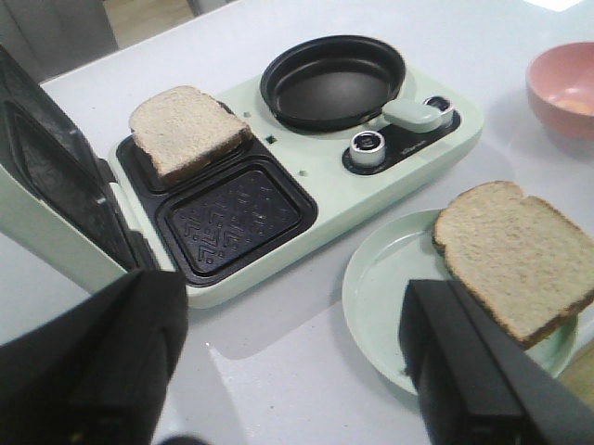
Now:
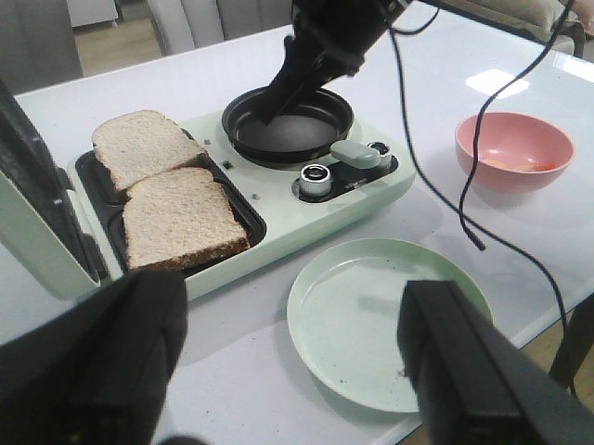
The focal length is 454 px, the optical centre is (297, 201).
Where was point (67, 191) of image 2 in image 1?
[110, 185]
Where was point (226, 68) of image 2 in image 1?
[261, 23]
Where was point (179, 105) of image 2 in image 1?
[215, 71]
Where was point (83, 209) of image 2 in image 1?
[128, 201]
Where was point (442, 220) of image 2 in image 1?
[514, 178]
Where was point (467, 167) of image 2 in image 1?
[541, 114]
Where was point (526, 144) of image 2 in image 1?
out of view
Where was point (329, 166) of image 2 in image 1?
[382, 130]
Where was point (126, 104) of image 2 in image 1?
[162, 76]
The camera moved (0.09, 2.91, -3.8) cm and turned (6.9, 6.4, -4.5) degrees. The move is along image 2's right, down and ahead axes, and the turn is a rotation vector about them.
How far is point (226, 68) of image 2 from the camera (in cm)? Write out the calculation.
Match in image 1: (261, 23)
Lens distortion: small
Without the rotation = (261, 23) rotated by (-6.9, -6.4, 4.5) degrees = (223, 77)
Parallax in y = 77 - 68 = 9 px, too small to triangulate
Depth by eye ≈ 86.0 cm
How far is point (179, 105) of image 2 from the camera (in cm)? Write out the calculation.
Match in image 1: (215, 71)
Lens distortion: small
Without the rotation = (215, 71) rotated by (-6.9, -6.4, 4.5) degrees = (173, 118)
Parallax in y = 118 - 105 = 13 px
Pixels from centre = 118 - 201 = -83 px
Depth = (focal length * move down - pixels from centre * move ahead) / parallax = (454 * 2.91 - (-83) * (-3.8)) / 13 = (1321.14 - 315.4) / 13 = 1005.74 / 13 = 77.4 cm
